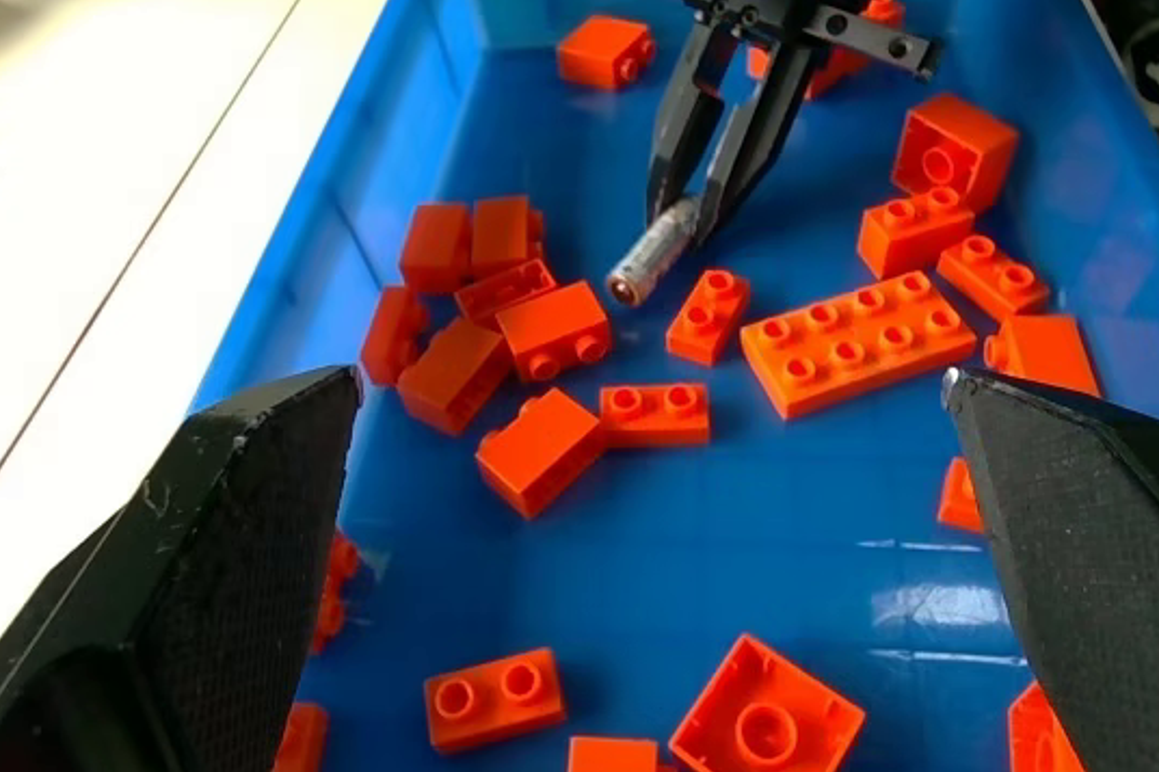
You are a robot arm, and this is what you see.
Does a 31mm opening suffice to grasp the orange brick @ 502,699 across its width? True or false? True
